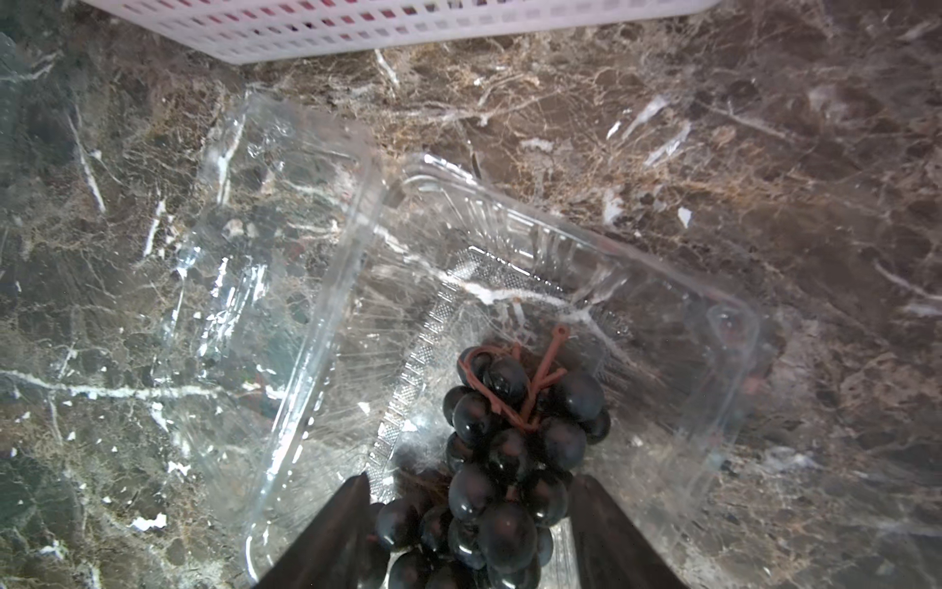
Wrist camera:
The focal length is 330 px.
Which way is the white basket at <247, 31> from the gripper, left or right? Pretty sure it's left.
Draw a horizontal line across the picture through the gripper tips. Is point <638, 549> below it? Yes.
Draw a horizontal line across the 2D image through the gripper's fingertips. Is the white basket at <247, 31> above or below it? In the 2D image, the white basket at <247, 31> is above the gripper's fingertips.
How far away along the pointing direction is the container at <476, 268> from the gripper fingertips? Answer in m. 0.100 metres.
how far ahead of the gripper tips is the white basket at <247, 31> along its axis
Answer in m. 0.145 metres in the pointing direction.
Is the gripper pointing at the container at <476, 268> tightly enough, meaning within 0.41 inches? No.
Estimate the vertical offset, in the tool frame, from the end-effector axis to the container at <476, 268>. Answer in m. The up/down move of the end effector in its own frame that lines it up with the container at <476, 268> is 0.025 metres up.
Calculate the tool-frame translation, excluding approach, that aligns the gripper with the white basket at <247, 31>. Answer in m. It's 0.114 metres left and 0.128 metres up in the gripper's frame.
